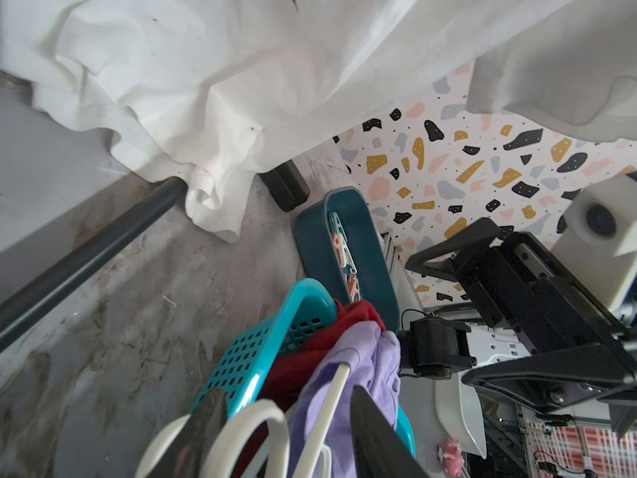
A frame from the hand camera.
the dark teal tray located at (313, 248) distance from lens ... 374 mm.
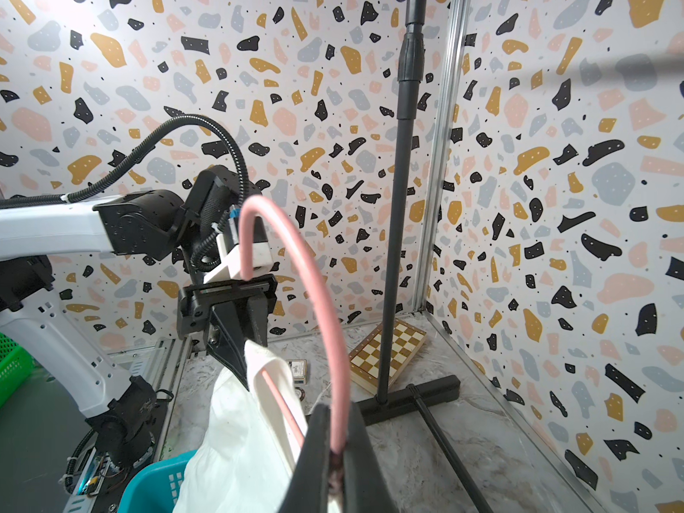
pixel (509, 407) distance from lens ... 656 mm.
